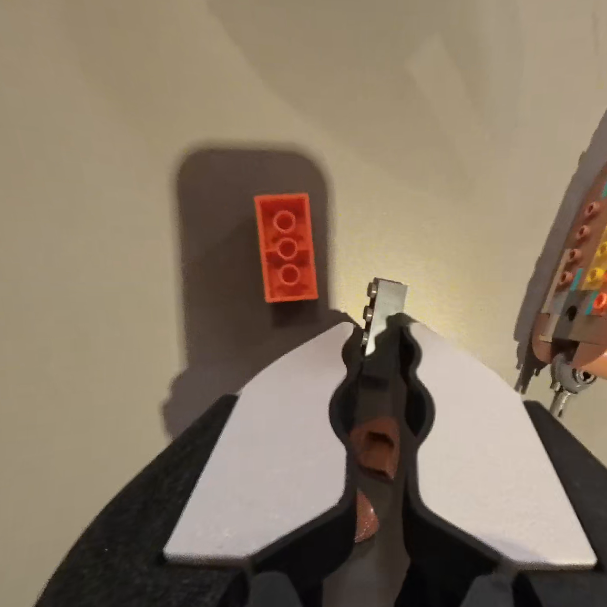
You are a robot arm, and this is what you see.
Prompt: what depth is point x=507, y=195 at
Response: 143 mm

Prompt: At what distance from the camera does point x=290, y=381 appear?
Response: 101 mm

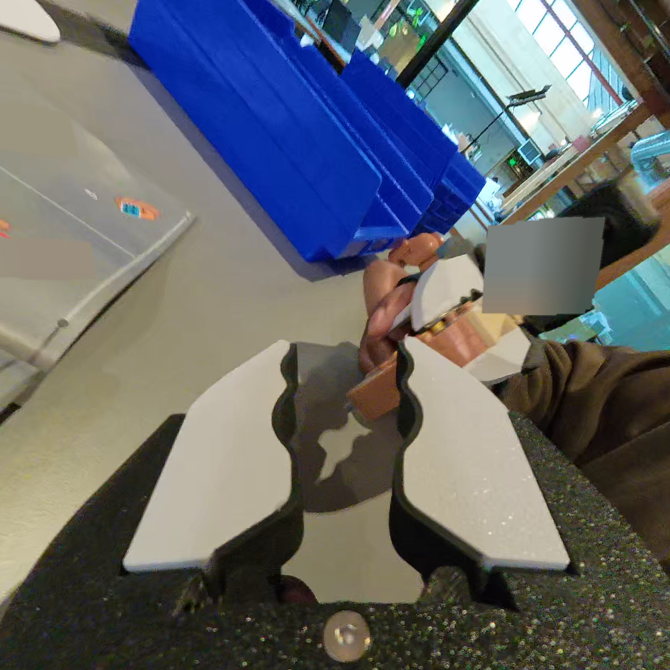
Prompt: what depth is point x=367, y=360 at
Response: 267 mm

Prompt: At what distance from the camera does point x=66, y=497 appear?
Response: 131 mm

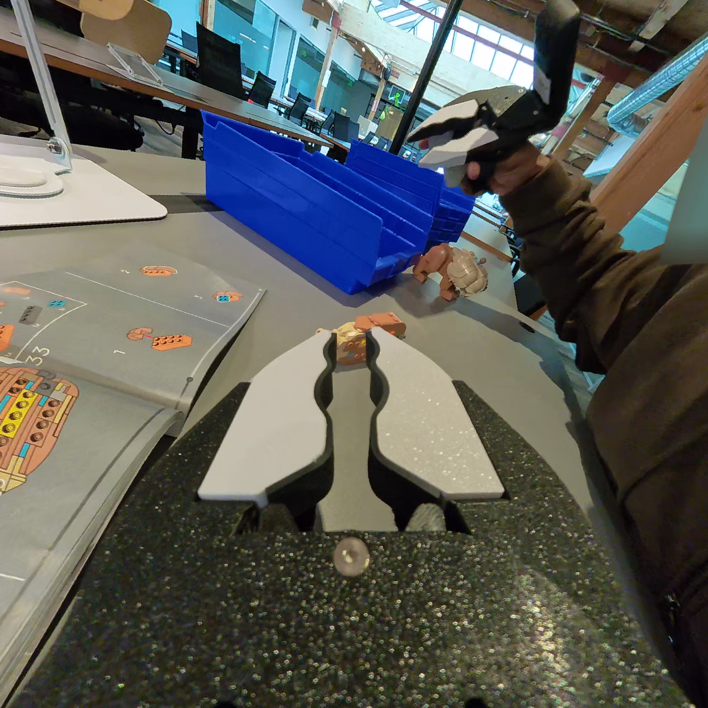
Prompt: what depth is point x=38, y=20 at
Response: 1450 mm

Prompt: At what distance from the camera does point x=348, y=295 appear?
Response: 383 mm

